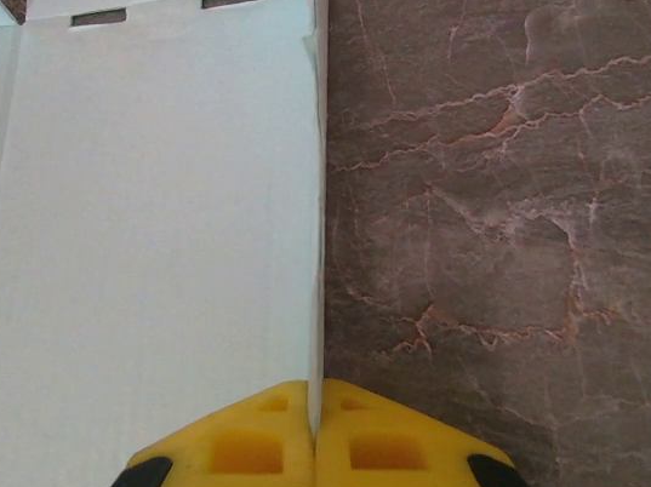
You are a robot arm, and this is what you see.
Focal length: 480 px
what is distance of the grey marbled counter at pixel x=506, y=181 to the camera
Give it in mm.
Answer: 110
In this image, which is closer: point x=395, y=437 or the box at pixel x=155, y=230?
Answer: point x=395, y=437
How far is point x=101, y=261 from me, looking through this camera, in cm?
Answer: 12.7
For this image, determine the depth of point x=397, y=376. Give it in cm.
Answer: 10.7
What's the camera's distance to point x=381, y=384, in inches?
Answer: 4.2
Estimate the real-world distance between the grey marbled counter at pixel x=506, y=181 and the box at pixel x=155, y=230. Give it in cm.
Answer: 8.9
